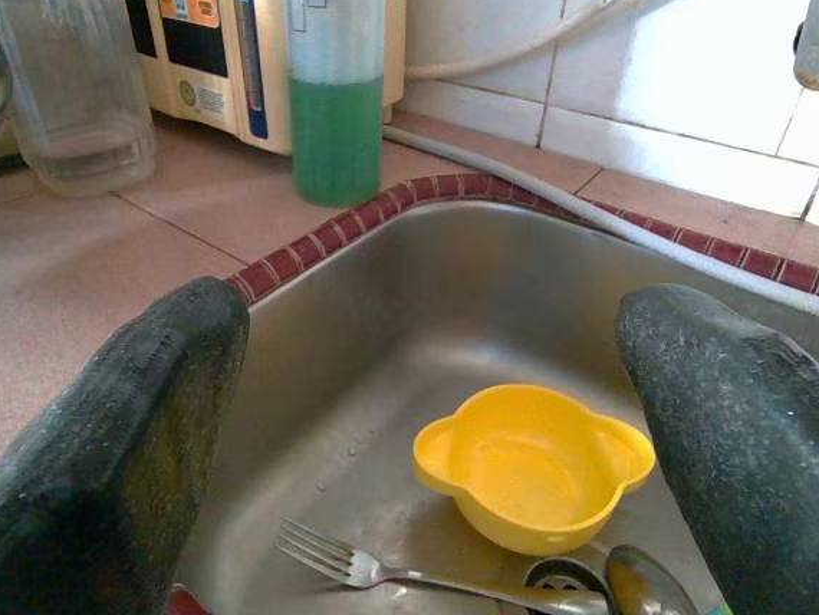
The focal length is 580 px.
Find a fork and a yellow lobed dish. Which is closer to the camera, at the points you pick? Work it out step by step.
Fork: at (361, 569), depth ≈ 33.9 cm
Yellow lobed dish: at (536, 463), depth ≈ 37.8 cm
Comparison: 33.9 < 37.8
Answer: fork
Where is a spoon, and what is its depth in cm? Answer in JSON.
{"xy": [635, 586], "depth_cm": 32.7}
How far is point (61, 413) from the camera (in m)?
0.06
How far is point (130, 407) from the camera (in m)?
0.06
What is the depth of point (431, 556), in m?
0.35
